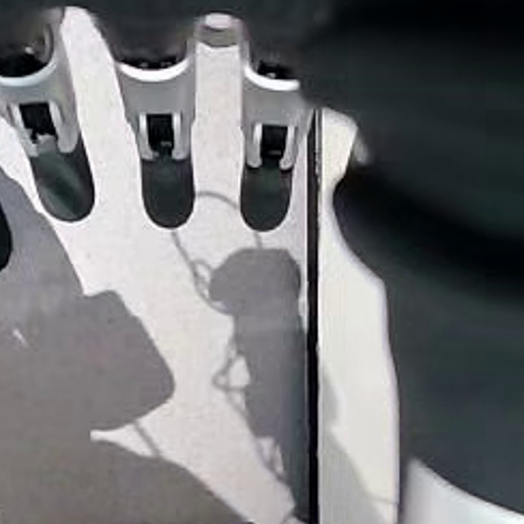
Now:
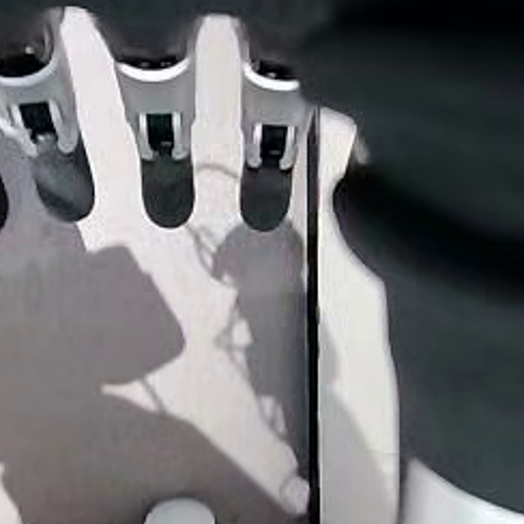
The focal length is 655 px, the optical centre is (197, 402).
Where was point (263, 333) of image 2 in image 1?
[261, 373]
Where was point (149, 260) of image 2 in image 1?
[148, 302]
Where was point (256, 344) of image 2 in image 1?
[254, 384]
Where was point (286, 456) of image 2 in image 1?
[284, 496]
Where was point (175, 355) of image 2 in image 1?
[173, 395]
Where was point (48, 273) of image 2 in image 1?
[47, 315]
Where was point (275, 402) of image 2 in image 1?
[274, 443]
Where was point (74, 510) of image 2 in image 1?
out of view
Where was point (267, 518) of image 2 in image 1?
out of view
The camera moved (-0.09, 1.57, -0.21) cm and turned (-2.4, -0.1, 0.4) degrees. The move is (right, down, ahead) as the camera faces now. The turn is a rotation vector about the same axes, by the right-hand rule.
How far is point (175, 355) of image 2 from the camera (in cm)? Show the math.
In image 1: (173, 395)
Lens distortion: small
With the camera's turn undone = (173, 395) rotated by (2.4, 0.1, -0.4) degrees = (174, 368)
Disparity in y = 368 - 355 = 13 px
Pixels from centre = 368 - 402 = -34 px
Depth = (focal length · move down - pixels from centre · move ahead) / disparity = (655 · 1.57 - (-34) · (-0.21)) / 13 = (1028.35 - 7.14) / 13 = 1021.21 / 13 = 78.6 cm
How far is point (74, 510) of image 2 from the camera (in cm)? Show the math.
In image 1: out of view, so can't triangulate
Estimated depth ≈ 82.6 cm
